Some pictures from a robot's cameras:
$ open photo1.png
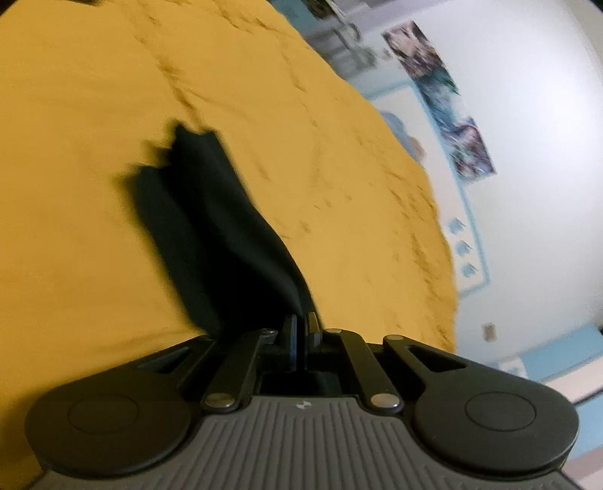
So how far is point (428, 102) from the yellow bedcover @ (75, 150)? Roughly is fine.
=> 2098 mm.
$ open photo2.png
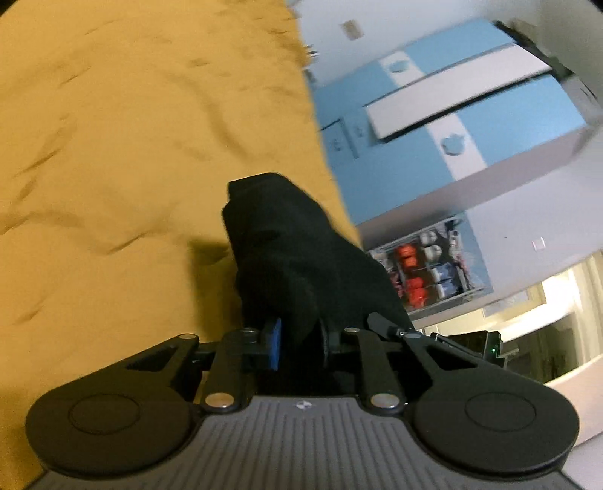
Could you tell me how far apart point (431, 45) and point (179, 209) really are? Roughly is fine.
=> 2246 mm.
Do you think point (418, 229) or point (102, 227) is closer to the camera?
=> Point (102, 227).
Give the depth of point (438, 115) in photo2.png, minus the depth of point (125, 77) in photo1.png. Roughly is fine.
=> 1265 mm.
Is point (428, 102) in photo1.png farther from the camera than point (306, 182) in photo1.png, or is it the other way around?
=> Point (428, 102) in photo1.png.
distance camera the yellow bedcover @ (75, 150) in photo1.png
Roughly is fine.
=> 115 mm.
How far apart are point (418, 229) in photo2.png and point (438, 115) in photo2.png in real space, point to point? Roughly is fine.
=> 795 mm.
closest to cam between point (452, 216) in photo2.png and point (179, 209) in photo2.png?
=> Point (179, 209) in photo2.png.
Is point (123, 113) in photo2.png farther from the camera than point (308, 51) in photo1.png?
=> No.
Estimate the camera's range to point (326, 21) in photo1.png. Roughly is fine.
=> 1353 mm.
